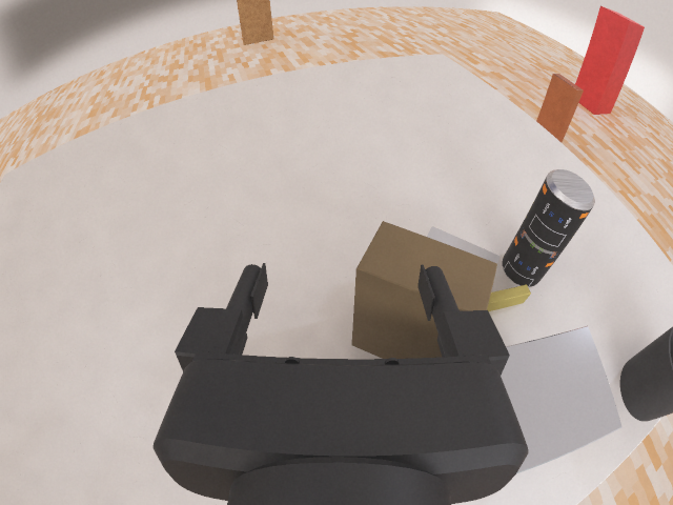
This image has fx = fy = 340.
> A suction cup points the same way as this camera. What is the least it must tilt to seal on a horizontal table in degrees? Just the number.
37
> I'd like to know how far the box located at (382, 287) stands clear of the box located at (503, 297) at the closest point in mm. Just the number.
45
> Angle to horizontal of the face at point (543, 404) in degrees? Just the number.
0
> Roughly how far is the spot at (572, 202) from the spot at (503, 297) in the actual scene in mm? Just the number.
119
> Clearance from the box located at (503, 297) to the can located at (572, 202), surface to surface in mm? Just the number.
9
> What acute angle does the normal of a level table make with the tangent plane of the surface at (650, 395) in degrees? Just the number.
2
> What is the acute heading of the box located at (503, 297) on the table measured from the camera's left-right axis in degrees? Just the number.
9
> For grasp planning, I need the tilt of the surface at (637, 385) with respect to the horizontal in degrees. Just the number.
87
